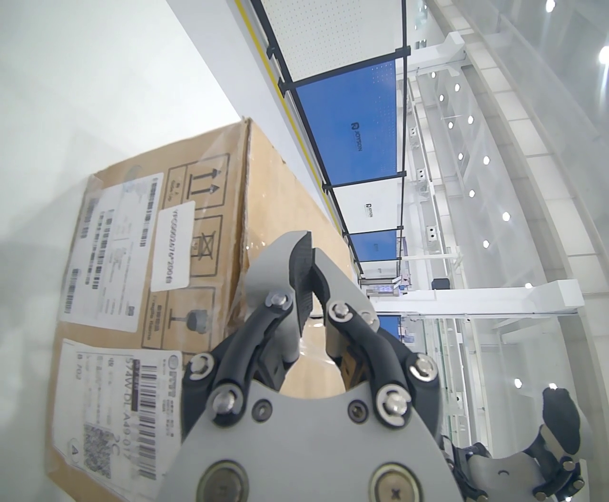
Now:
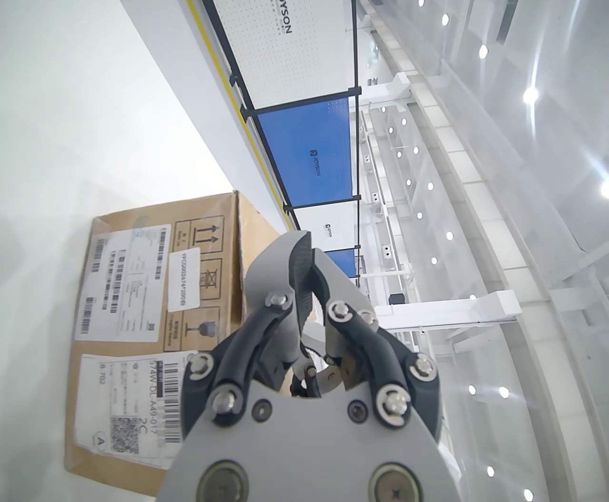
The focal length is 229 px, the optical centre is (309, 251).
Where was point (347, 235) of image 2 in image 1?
[389, 215]
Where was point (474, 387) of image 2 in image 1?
[520, 381]
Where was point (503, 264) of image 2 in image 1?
[567, 249]
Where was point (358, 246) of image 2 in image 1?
[400, 227]
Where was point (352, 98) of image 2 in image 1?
[399, 60]
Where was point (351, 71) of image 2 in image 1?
[398, 28]
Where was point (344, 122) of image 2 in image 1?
[389, 92]
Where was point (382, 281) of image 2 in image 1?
[425, 265]
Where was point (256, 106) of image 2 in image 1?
[294, 78]
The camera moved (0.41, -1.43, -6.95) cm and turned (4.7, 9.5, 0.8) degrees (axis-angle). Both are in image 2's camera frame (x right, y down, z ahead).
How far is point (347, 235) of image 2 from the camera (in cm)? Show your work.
Match in image 1: (389, 215)
Lens distortion: small
Without the rotation = (389, 215) rotated by (-4.7, -9.5, -0.8) degrees = (347, 234)
Disparity in y = 234 - 235 = -1 px, too small to triangulate
Depth ≈ 422.0 cm
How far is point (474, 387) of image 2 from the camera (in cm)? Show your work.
Match in image 1: (520, 381)
Lens distortion: too large to triangulate
Depth ≈ 501.8 cm
